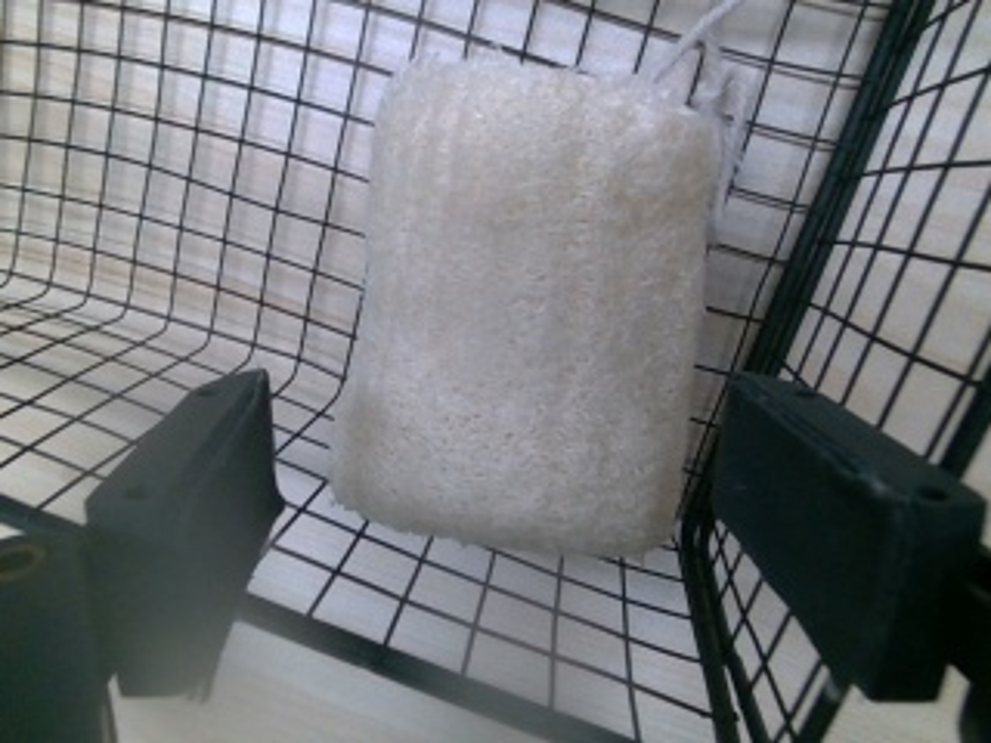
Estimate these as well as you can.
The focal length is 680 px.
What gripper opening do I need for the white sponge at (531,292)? roughly 5 centimetres
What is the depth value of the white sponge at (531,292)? 10 centimetres.
